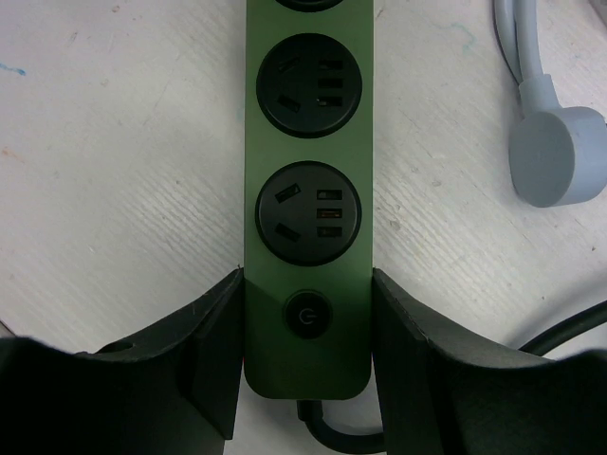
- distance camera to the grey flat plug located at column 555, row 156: 13.1 centimeters.
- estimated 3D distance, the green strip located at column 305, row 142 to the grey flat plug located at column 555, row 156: 8.8 centimeters.
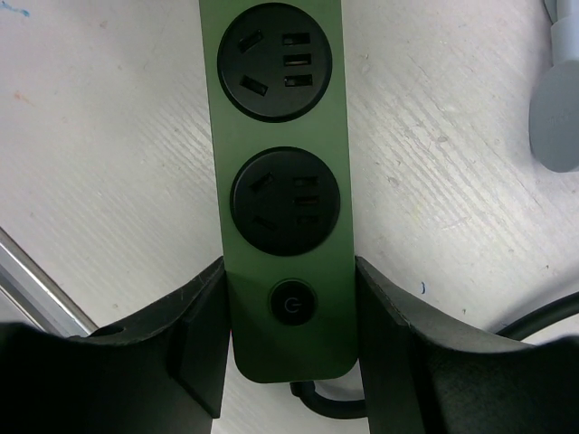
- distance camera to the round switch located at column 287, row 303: 12.3 centimeters.
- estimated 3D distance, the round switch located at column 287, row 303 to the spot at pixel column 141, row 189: 8.6 centimeters.
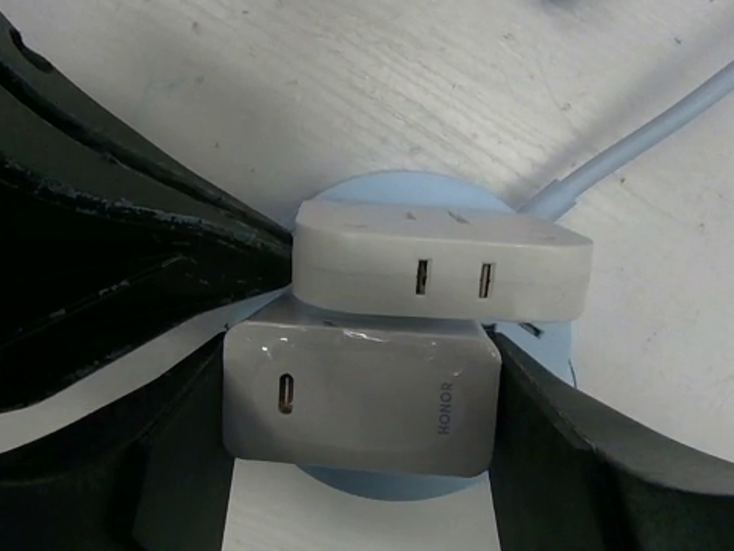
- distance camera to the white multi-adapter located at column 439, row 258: 11.6 centimeters.
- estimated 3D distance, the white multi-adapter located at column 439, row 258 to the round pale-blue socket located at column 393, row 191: 7.0 centimeters.
